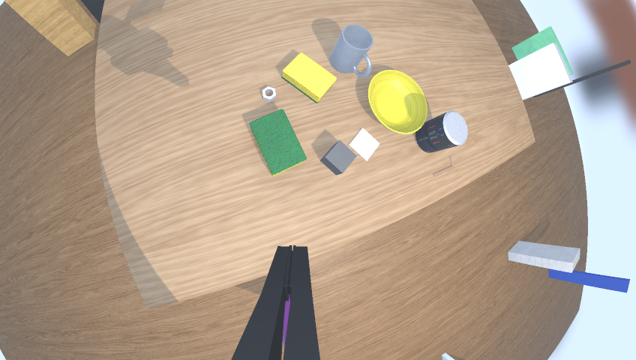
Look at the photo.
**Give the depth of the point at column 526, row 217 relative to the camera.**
162.9 cm

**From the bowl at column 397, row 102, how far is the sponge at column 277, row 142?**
29.8 cm

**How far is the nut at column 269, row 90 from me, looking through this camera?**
45.0 cm

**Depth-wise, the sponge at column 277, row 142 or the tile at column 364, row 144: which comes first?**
The sponge

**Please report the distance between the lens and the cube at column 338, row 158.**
43.2 cm

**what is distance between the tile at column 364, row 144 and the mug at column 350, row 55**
18.7 cm

